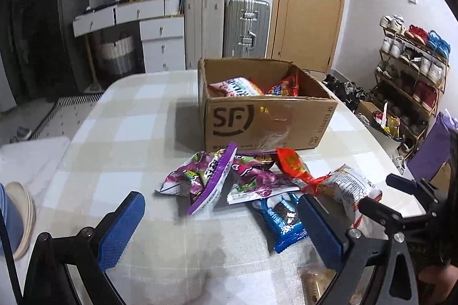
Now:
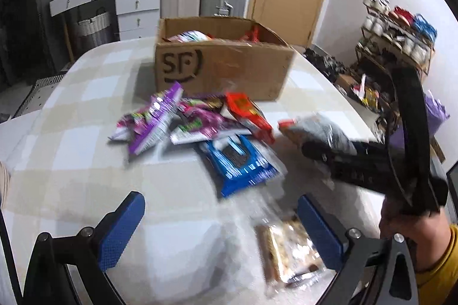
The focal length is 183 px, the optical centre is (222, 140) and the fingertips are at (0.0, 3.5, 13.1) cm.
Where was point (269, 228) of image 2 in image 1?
[314, 276]
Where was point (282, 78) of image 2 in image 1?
[322, 128]
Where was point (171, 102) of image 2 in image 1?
[226, 162]
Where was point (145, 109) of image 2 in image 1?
[198, 166]
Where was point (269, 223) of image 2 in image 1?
[314, 271]
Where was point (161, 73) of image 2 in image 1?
[210, 126]
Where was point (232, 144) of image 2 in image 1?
[283, 202]
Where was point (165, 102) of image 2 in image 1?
[221, 163]
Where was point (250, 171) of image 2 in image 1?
[299, 226]
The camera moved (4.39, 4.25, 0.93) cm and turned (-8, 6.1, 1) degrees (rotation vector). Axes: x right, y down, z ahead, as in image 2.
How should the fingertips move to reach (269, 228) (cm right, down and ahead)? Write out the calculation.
In image 1: (314, 276)
Lens distortion: too large to triangulate
Depth by eye ≈ 17.7 cm
Right of the camera ≈ 5.1 cm
Down from the camera ≈ 9.6 cm
Offset = (right, down, depth) - fingertips = (5.1, 9.6, 17.7) - (0.0, 3.5, 13.1) = (5.1, 6.1, 4.6) cm
If I closed now, would that point be between the fingertips? no
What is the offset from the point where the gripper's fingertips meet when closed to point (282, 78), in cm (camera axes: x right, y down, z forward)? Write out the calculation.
In image 1: (322, 128)
Lens distortion: too large to triangulate
Depth by eye ≈ 29.8 cm
Right of the camera ≈ 10.6 cm
Down from the camera ≈ -11.0 cm
Offset = (right, down, depth) - fingertips = (10.6, -11.0, 29.8) - (0.0, 3.5, 13.1) = (10.6, -14.5, 16.7) cm
If I closed now, would that point be between the fingertips? no
